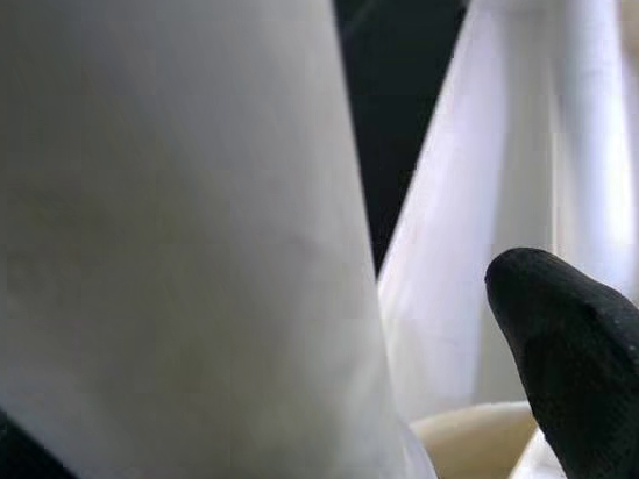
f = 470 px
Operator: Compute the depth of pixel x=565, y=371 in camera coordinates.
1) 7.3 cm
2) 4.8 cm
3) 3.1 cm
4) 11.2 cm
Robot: 1
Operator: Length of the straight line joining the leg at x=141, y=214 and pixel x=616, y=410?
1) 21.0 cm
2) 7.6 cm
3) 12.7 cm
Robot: 2
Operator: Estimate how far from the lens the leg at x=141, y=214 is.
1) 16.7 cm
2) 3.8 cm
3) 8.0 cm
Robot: 3
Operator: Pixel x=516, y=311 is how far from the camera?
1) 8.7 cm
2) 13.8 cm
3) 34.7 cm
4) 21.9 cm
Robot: 1
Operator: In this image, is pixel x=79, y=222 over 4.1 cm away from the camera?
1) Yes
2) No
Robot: 1
